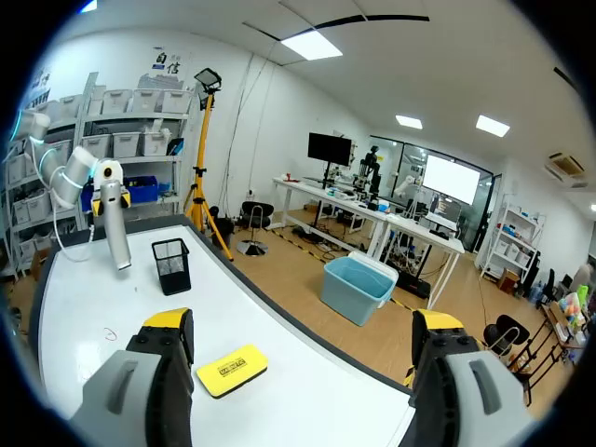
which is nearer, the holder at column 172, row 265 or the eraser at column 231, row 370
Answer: The closer one is the eraser.
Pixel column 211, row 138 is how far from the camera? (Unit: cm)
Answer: Approximately 218.3 cm.
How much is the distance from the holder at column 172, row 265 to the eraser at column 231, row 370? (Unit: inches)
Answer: The distance is about 9.3 in.
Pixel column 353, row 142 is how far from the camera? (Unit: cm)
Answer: The depth is 220.3 cm.
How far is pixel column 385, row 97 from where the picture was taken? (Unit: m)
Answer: Pixel column 385, row 97 sits about 2.860 m away.
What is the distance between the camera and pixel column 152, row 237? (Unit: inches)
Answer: Depth: 21.0 in.
